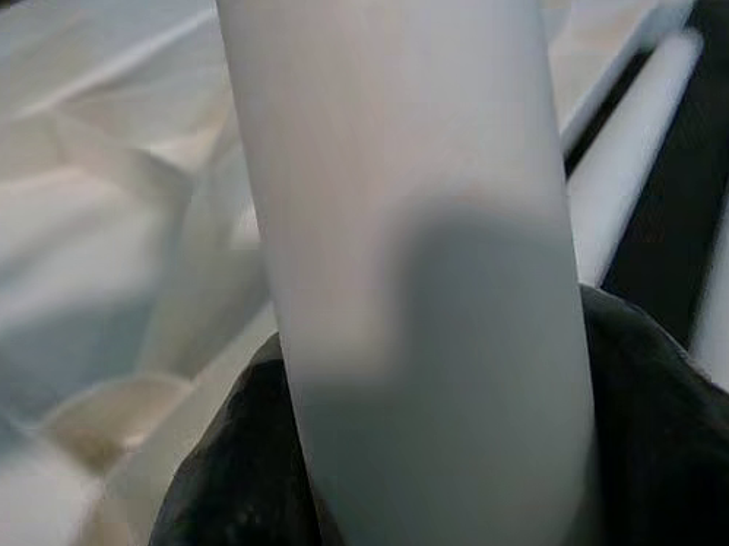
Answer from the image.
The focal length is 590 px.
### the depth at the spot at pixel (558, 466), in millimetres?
62 millimetres or so.

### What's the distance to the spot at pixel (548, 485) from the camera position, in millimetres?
It's 62 millimetres away.

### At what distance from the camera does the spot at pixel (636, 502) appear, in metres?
Close to 0.063 metres.

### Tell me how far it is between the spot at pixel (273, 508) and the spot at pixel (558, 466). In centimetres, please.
Roughly 3.0 centimetres in a straight line.

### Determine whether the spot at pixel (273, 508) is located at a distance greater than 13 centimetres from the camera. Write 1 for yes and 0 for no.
0

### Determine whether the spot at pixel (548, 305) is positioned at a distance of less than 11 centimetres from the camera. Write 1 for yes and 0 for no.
1

